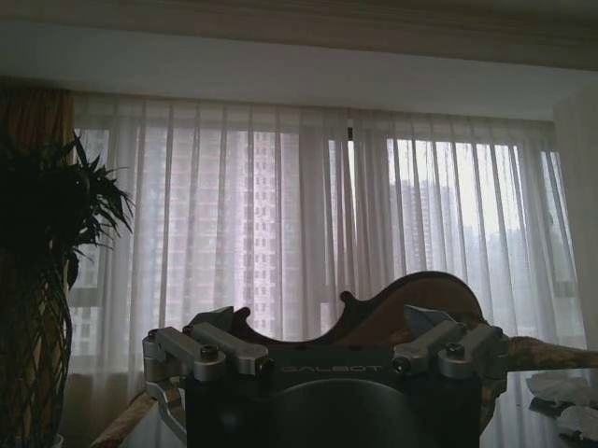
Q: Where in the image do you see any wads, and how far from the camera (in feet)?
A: (558, 386), 2 ft
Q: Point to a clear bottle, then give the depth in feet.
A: I can't tell, because I don't see any clear bottle.
